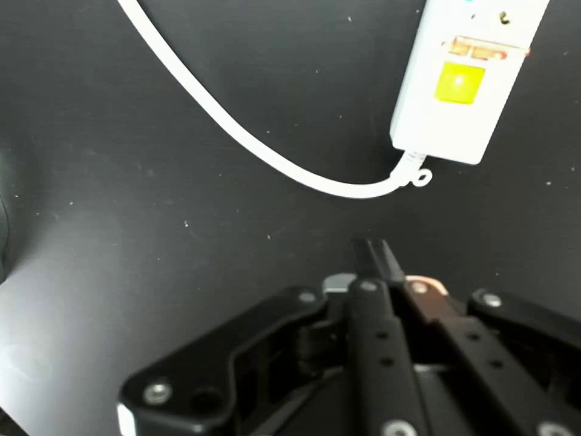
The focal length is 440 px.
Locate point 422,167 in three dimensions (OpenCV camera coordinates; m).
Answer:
(0.086, -0.033, 0.289)

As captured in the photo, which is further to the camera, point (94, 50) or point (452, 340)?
point (94, 50)

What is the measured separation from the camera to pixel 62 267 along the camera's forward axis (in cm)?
39.1

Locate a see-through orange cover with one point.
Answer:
(477, 49)

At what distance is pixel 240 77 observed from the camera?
0.28m

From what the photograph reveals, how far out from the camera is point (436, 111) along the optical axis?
0.771ft

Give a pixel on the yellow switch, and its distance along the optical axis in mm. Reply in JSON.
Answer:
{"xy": [459, 83], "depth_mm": 227}

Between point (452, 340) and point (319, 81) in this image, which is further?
point (319, 81)

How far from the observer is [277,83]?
0.914ft

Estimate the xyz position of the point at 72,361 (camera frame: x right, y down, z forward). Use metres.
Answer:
(-0.223, 0.147, 0.454)

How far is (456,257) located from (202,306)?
0.694 feet

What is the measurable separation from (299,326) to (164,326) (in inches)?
12.76

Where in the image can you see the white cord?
(287,166)

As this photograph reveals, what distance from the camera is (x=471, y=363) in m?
0.09

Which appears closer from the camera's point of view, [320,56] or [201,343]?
[201,343]

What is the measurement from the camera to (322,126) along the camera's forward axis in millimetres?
287

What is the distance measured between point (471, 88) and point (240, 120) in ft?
0.47

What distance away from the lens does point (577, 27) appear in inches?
9.36

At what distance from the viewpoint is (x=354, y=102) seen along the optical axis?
276 mm

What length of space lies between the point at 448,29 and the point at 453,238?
14.6 centimetres

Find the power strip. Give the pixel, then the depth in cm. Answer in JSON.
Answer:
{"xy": [435, 129], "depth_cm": 23.9}
